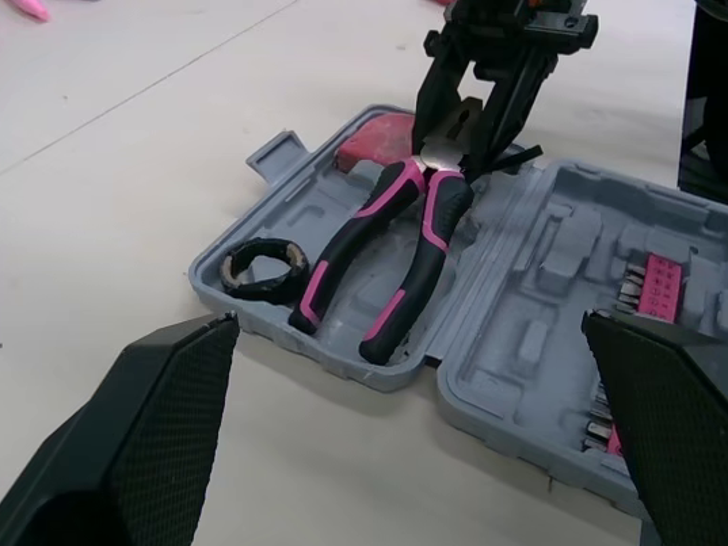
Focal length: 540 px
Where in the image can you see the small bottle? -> This photo doesn't show any small bottle.
Okay, the spot at (98, 408) versus the spot at (336, 225): which one's closer to the camera? -> the spot at (98, 408)
Point to the pliers. -> (438, 244)
From this vantage point, how far off is the spot at (660, 415)? -> 7.6 cm
Locate the case with one point. -> (536, 351)
